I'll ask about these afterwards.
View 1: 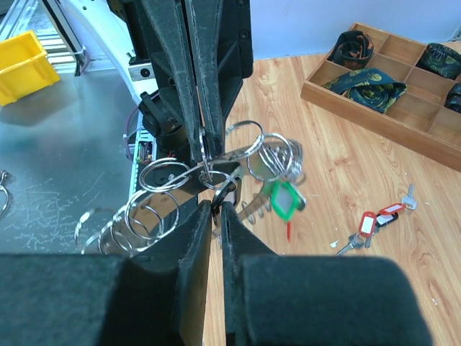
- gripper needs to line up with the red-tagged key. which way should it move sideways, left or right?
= right
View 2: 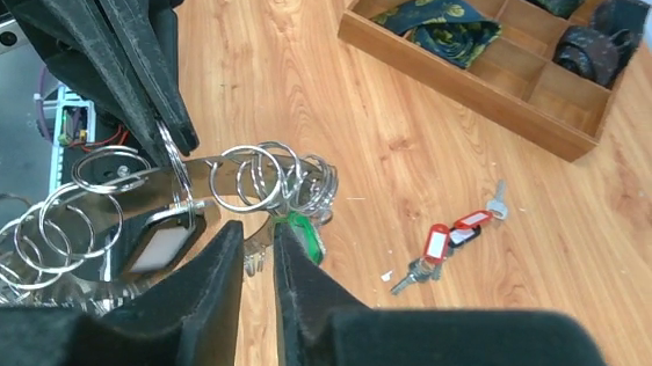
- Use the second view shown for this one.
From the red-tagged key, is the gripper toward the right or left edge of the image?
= left
